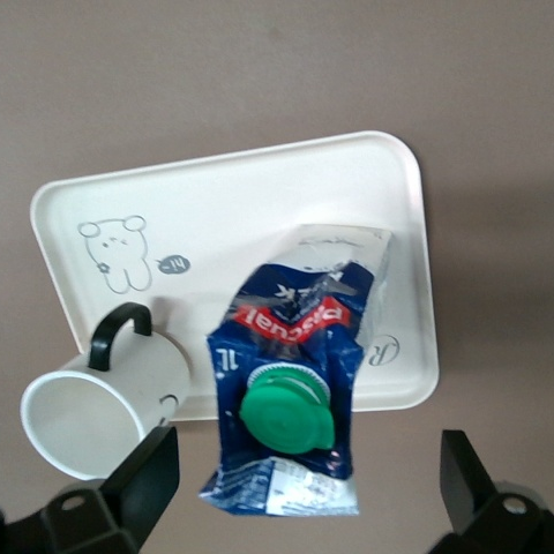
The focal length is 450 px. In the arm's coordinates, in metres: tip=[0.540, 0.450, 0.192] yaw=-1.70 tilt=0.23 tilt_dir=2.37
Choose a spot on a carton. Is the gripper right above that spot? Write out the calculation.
Carton: pixel (283, 381)
Going straight down, the gripper lands at: (313, 441)
Offset right in the image ≈ -0.009 m
Offset up in the image ≈ 0.026 m
Image right, in the arm's axes = (cos(yaw), sin(yaw)) = (cos(-1.70), sin(-1.70)) = (-0.129, -0.992)
Image up, in the arm's axes = (-sin(yaw), cos(yaw)) = (0.992, -0.129)
Move = offset right * image right + offset up * image up = -0.009 * (-0.129, -0.992) + 0.026 * (0.992, -0.129) = (0.027, 0.006) m
New position = tip + move = (0.540, 0.450) + (0.027, 0.006) = (0.567, 0.456) m
Length of the move = sqrt(0.027^2 + 0.006^2) = 0.028 m
Lined up (within 0.02 m)? 0.028 >= 0.02, so no
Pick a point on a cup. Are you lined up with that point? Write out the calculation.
Cup: pixel (104, 404)
Going straight down, the gripper lands at: (313, 441)
Offset right in the image ≈ -0.209 m
Offset up in the image ≈ -0.100 m (as if seen from straight overhead; perspective puts the point's pixel above the landing spot)
Image right, in the arm's axes = (cos(yaw), sin(yaw)) = (cos(-1.70), sin(-1.70)) = (-0.129, -0.992)
Image up, in the arm's axes = (-sin(yaw), cos(yaw)) = (0.992, -0.129)
Move = offset right * image right + offset up * image up = -0.209 * (-0.129, -0.992) + (-0.100) * (0.992, -0.129) = (-0.072, 0.220) m
New position = tip + move = (0.540, 0.450) + (-0.072, 0.220) = (0.468, 0.670) m
Length of the move = sqrt((-0.072)^2 + 0.220^2) = 0.231 m
Lined up (within 0.02 m)? 0.231 >= 0.02, so no
